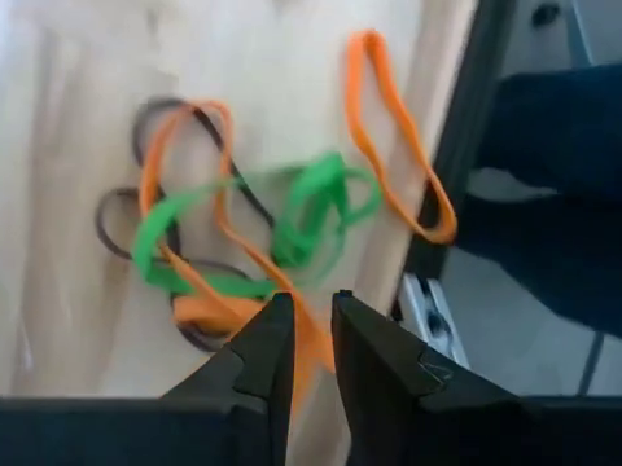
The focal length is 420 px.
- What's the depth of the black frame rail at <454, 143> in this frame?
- 6.5 in
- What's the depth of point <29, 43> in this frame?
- 4.0 in
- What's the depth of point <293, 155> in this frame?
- 5.4 in
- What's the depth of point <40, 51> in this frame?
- 4.1 in
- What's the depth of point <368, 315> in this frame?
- 3.6 in
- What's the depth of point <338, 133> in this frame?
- 5.7 in
